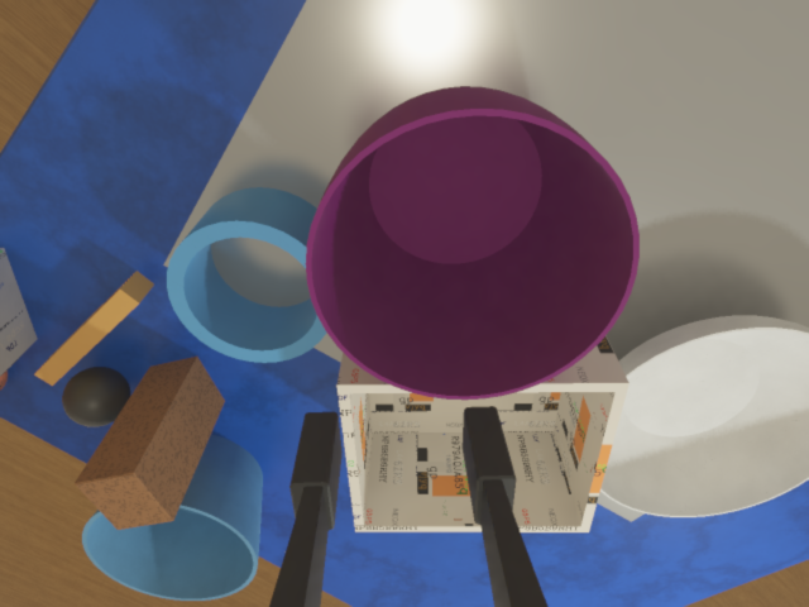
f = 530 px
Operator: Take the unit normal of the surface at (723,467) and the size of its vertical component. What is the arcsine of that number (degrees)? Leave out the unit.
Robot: 49
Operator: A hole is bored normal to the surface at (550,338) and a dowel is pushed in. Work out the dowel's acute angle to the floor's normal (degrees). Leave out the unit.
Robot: 88
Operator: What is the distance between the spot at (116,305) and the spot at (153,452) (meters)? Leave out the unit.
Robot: 0.095
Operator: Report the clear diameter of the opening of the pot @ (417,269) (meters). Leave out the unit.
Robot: 0.131
